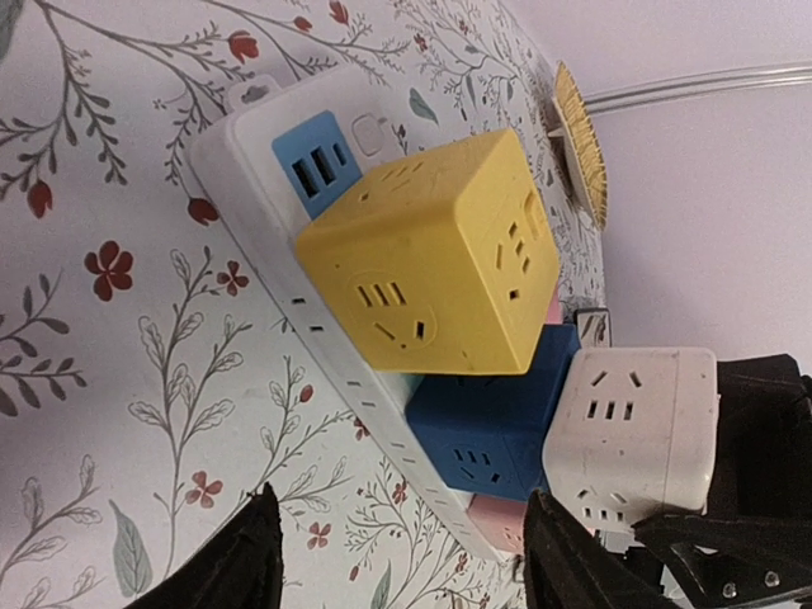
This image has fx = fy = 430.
Input: If someone looked at this image through the back of the sheet, on which side of the white power strip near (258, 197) would they see the blue block near (480, 428), right or left?
Output: Left
Input: If I pad the canvas so the white power strip ends up centred, which side needs the extra padding, left or right?
Output: Left
Input: Using screen coordinates where y increases downward, is the dy needed to move a cursor from the white power strip to the blue block near (480, 428) positive or negative?
Output: Positive
Input: If you convert top-origin pixel y to y-up coordinates using y' = height - y, which has the larger y', the white power strip or the blue block near (480, 428)?
Output: The white power strip
